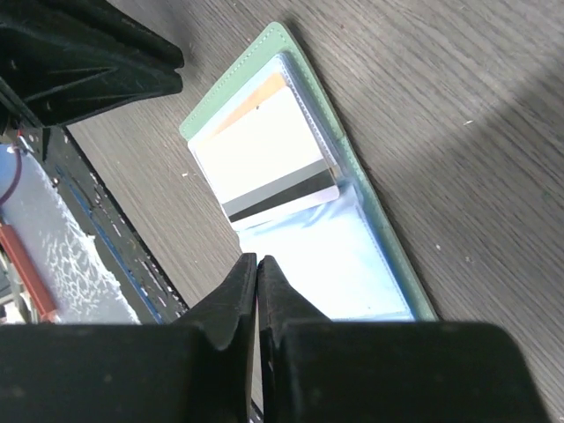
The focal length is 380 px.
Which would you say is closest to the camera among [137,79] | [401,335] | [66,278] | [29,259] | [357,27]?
[401,335]

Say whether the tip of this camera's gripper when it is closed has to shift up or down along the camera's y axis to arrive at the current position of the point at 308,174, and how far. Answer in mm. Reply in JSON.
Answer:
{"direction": "up", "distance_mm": 37}

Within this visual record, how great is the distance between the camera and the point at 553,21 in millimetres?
112

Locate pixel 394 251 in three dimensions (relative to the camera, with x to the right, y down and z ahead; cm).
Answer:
(4.9, 1.7, 16.7)

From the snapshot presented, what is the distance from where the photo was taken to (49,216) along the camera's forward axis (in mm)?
518

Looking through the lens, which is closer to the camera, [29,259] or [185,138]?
[185,138]

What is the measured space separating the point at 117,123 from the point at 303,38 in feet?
0.65

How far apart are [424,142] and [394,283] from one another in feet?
0.20

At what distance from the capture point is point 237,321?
0.267 feet

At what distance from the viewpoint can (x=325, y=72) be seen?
0.17 metres

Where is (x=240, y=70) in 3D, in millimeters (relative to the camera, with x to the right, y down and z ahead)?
(-21, -68, 185)

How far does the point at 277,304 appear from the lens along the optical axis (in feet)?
0.30

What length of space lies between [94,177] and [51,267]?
341mm

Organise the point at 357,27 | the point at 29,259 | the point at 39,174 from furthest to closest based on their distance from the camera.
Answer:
1. the point at 29,259
2. the point at 39,174
3. the point at 357,27

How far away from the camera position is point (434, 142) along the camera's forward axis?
0.14m

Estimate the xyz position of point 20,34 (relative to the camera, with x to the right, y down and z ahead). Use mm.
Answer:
(-117, -79, 164)

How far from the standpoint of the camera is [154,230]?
0.33 metres

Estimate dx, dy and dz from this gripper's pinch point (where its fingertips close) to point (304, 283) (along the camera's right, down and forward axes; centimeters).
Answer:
(2.2, 1.9, 5.9)

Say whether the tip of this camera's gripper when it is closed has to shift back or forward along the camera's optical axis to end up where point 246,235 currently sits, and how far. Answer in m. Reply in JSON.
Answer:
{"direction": "forward", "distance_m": 0.079}

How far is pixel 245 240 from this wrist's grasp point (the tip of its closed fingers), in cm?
8.4

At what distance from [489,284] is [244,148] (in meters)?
0.13

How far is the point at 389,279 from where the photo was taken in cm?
17.1

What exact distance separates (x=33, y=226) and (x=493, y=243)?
676 millimetres

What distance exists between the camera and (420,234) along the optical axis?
16.2 centimetres

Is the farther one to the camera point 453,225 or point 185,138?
point 185,138

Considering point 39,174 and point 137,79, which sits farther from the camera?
point 39,174
